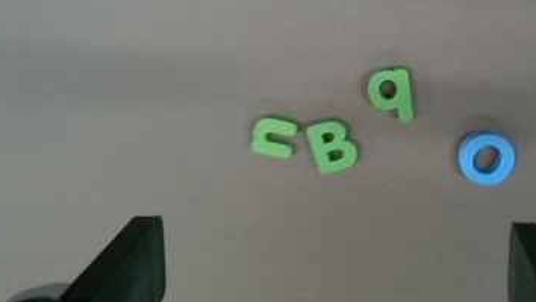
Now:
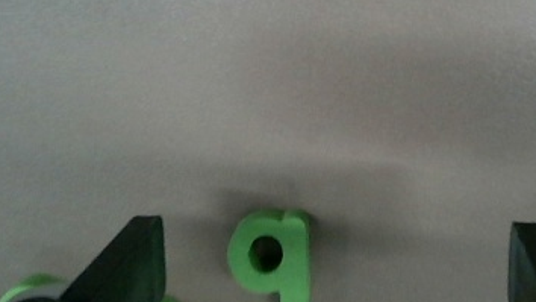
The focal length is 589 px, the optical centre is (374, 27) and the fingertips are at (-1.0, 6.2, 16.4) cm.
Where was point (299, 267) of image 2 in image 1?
[406, 95]
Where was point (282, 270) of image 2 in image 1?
[397, 97]
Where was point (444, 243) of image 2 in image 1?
[483, 75]
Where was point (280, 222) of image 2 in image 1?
[393, 72]
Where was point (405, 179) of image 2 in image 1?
[457, 42]
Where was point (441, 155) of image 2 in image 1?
[476, 27]
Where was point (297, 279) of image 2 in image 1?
[406, 101]
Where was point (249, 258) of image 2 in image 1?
[379, 92]
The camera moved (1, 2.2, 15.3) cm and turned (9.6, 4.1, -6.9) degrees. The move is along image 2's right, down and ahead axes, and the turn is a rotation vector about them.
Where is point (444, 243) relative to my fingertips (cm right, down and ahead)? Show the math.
Match in image 1: (483, 75)
Lens distortion: small
With the camera's turn undone = (483, 75) rotated by (-9.6, -4.1, 6.9) degrees = (430, 186)
Shift in y = 186 - 243 = -57 px
Pixels from centre = 186 - 27 = 159 px
Depth = (focal length * move down - pixels from centre * move ahead) / shift = (589 * 2.2 - 159 * 15.3) / (-57) = (1295.8 - 2432.7) / (-57) = -1136.9 / (-57) = 19.9 cm
Right of the camera = (x - centre x) * depth / focal length = (444 - 374) * 19.9 / 589 = 2.4 cm
Down from the camera = (y - centre y) * depth / focal length = (243 - 27) * 19.9 / 589 = 7.3 cm
From the fingertips = (right, down, depth) - fingertips = (2.4, 7.3, 19.9) - (-1.0, 6.2, 16.4) = (3.4, 1.1, 3.5) cm
Would the fingertips close on that exact spot? no
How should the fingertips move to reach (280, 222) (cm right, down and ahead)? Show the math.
Match in image 1: (393, 72)
Lens distortion: small
With the camera's turn undone = (393, 72) rotated by (-9.6, -4.1, 6.9) degrees = (339, 173)
Shift in x = 339 - 280 = 59 px
Pixels from centre = 339 - 374 = -35 px
Depth = (focal length * move right - pixels from centre * move ahead) / shift = (589 * 1 - (-35) * 15.3) / 59 = (589 - (-535.5)) / 59 = 1124.5 / 59 = 19.1 cm
Right of the camera = (x - centre x) * depth / focal length = (280 - 374) * 19.1 / 589 = -3.0 cm
Down from the camera = (y - centre y) * depth / focal length = (222 - 27) * 19.1 / 589 = 6.3 cm
From the fingertips = (right, down, depth) - fingertips = (-3.0, 6.3, 19.1) - (-1.0, 6.2, 16.4) = (-2.0, 0.1, 2.7) cm
Would the fingertips close on that exact spot? no
